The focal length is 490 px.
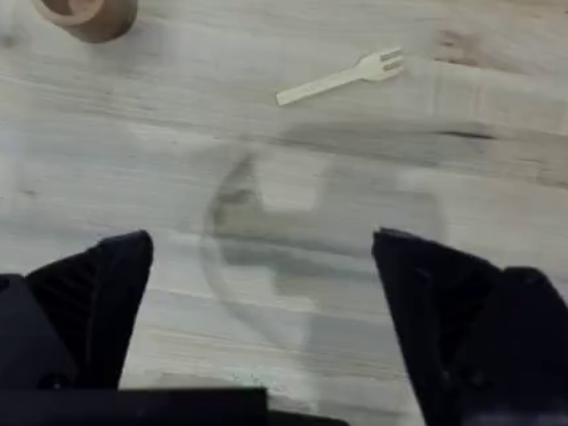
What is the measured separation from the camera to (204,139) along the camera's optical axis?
1.381ft

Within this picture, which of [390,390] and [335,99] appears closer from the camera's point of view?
[335,99]

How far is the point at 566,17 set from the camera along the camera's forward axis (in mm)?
420

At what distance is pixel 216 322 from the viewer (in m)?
0.441

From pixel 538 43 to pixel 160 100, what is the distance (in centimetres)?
32.5

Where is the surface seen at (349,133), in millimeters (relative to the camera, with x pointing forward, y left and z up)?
(425, -56, 69)

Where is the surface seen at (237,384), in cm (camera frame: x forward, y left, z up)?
(45.1, 4.4, -15.9)

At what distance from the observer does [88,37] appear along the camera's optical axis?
39.3cm

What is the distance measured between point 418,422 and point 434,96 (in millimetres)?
297

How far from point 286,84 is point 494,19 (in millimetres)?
183

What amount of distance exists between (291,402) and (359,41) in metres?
0.329

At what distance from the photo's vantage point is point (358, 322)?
0.446m

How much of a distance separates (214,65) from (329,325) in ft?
0.824

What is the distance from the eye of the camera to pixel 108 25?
0.381m

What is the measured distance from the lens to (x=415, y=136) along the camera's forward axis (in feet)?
1.402

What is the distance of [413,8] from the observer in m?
0.415

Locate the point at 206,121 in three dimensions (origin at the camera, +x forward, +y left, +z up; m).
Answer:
(0.419, 0.067, 0.079)

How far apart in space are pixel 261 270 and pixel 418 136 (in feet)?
0.594

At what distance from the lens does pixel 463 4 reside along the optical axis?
1.364 feet

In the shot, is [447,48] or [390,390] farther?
[390,390]
